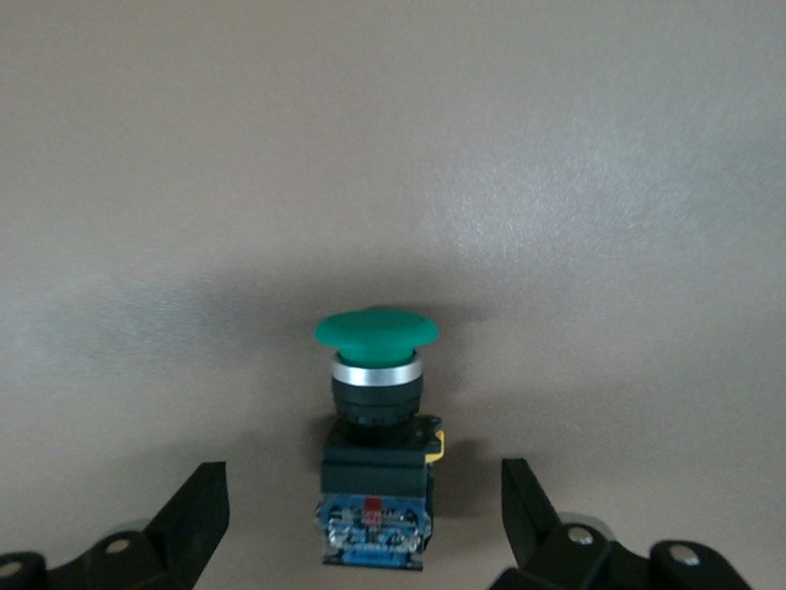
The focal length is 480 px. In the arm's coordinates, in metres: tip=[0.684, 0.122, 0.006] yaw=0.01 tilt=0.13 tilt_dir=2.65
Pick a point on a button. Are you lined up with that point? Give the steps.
Button: at (371, 430)
Where the gripper would land: (364, 470)
Gap right in the picture: about 0.005 m
Gap up in the picture: about 0.020 m
Picture right, in the arm's axes = (cos(yaw), sin(yaw)) = (cos(0.01), sin(0.01)) = (1.000, 0.010)
Picture up, in the arm's axes = (-sin(yaw), cos(yaw)) = (-0.010, 1.000)
Move = gap right * picture right + gap up * picture up = 0.005 * (1.000, 0.010) + 0.020 * (-0.010, 1.000) = (0.005, 0.020) m
New position = tip + move = (0.684, 0.122) + (0.005, 0.020) = (0.689, 0.142) m
Distance to move = sqrt(0.005^2 + 0.020^2) = 0.021 m
Lined up (within 0.02 m)? 0.021 >= 0.02, so no
